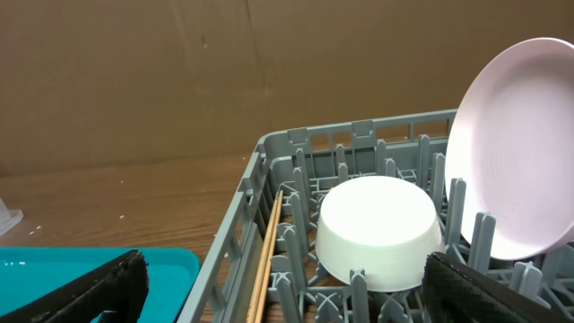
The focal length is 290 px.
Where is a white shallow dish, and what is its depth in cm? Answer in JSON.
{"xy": [511, 147], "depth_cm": 26.1}
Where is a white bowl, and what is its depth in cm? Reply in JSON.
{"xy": [379, 234], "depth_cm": 22.6}
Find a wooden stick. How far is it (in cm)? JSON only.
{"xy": [273, 237], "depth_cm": 35.5}
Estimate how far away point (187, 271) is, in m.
0.35
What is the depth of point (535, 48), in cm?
23.1
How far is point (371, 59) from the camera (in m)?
0.54
